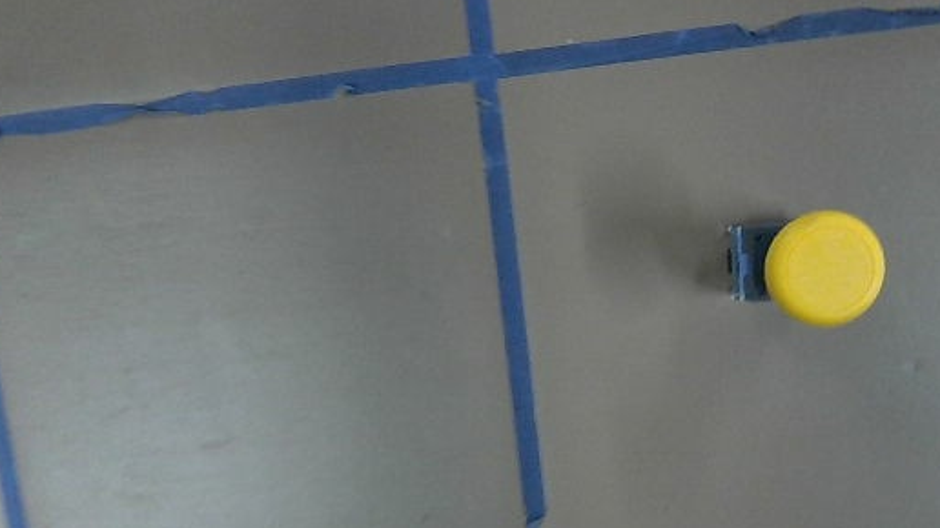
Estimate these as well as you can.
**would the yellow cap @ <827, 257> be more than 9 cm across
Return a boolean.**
False

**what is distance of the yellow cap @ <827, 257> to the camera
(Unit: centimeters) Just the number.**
28.2

